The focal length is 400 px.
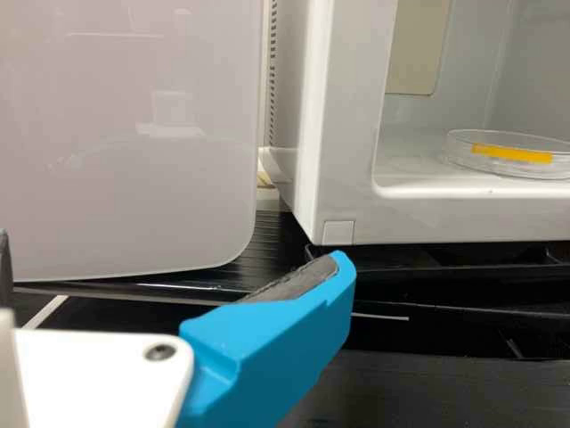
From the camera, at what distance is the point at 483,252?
0.266 metres

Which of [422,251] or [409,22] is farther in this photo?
[409,22]

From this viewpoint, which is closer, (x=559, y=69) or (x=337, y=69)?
(x=337, y=69)

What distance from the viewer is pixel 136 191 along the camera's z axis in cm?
25.3

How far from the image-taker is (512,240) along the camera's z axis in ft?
0.846

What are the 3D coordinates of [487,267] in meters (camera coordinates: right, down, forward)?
(0.128, 0.035, 0.254)

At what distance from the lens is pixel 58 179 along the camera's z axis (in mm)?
244

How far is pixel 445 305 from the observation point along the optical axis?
0.267 m

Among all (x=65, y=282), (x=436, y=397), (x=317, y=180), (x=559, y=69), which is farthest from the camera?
(x=559, y=69)

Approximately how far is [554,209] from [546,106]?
0.225m

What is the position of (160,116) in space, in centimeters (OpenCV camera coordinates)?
(-7.3, -5.7, 23.7)

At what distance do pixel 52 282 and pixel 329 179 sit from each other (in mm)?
202

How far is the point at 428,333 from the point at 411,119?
309mm

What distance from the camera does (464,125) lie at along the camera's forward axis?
50.1 centimetres

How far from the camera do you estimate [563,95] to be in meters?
0.401

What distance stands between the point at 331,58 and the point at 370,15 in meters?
0.027

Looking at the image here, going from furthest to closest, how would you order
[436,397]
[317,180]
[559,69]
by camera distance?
1. [559,69]
2. [317,180]
3. [436,397]

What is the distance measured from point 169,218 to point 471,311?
20.7 centimetres

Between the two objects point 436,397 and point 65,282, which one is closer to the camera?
point 436,397

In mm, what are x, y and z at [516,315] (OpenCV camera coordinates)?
(149, 66, 261)

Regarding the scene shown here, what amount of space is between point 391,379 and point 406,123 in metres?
0.370

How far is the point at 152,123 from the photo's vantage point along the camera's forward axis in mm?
238

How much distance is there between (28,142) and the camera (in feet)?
0.764
